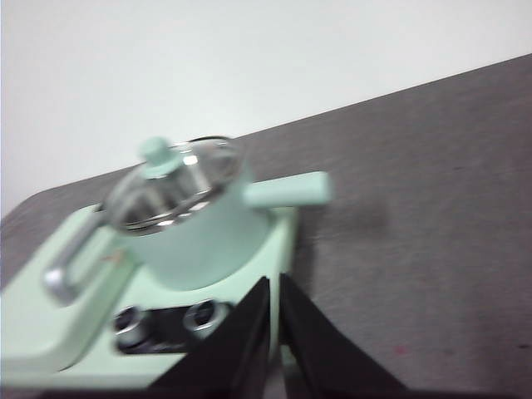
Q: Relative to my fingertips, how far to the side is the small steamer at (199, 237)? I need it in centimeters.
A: Left: 6.9 centimeters
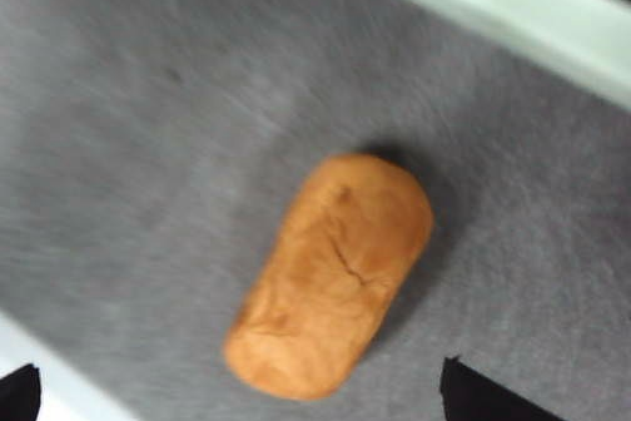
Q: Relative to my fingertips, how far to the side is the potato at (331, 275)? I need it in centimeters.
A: Right: 2.8 centimeters
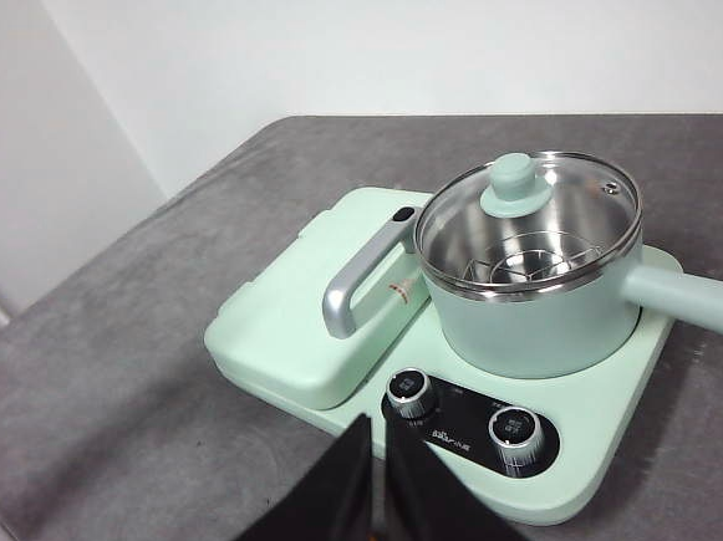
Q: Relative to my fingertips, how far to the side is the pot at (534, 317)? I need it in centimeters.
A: Right: 10.3 centimeters
